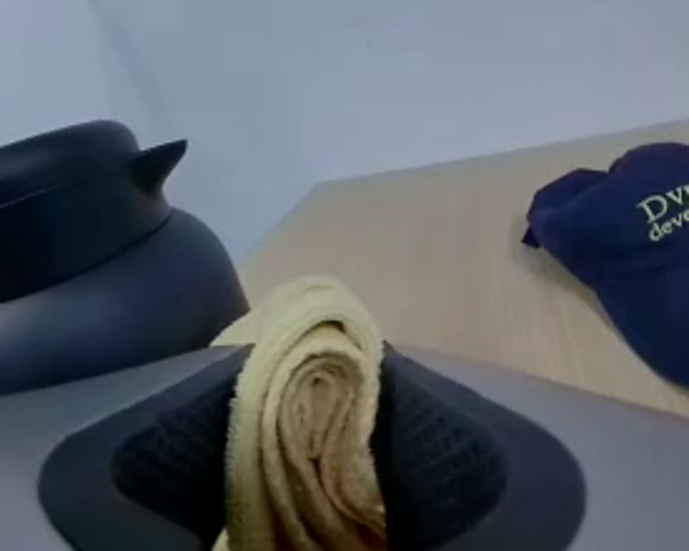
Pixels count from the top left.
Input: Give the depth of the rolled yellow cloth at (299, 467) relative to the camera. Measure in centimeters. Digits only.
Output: 10.9
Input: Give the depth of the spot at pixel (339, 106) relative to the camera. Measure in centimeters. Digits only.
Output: 72.5
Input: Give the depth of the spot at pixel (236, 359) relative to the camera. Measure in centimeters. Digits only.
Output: 10.4
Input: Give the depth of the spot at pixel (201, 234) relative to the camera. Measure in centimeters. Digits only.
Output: 15.8
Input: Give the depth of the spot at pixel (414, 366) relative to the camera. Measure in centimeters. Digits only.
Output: 10.3
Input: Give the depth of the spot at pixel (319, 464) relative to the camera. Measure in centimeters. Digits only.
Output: 11.4
